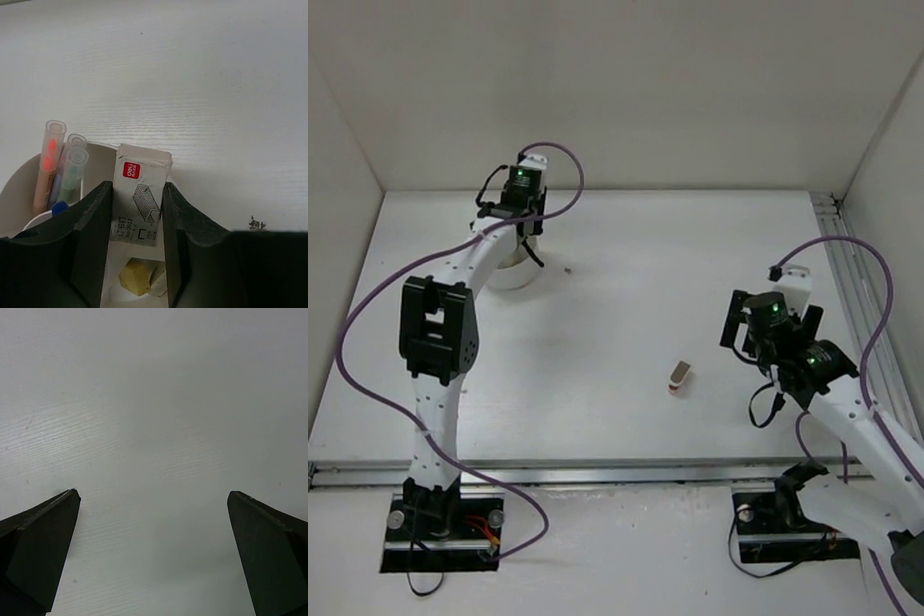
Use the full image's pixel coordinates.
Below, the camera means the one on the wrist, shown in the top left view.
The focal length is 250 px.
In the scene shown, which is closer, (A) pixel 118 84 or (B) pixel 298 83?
(B) pixel 298 83

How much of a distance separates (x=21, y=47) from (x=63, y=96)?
0.264ft

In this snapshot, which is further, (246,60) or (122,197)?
(246,60)

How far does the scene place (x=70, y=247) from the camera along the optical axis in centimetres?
6.7

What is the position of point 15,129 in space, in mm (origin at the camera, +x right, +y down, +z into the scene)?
(-159, -28, 282)

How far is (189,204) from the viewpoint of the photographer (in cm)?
10.4

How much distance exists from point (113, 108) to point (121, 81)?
0.098ft

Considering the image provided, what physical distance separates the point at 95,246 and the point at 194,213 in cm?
4.1

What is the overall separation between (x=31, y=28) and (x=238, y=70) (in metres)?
0.233

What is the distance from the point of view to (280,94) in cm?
23.4

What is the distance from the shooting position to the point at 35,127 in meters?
0.278

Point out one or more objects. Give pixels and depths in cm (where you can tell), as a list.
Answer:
- blue cap (59, 207)
- orange highlighter (48, 160): 17.5 cm
- yellow eraser (135, 277): 20.2 cm
- small white staple box (143, 167): 13.2 cm
- round white pot (12, 187): 18.2 cm

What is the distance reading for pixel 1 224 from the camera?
7.10 inches

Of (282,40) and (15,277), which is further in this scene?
(282,40)

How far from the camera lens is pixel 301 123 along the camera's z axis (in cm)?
23.1

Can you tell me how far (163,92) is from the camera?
25.3cm

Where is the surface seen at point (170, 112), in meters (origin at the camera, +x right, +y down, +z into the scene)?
(0.017, -0.041, 0.252)

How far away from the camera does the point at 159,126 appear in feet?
0.831
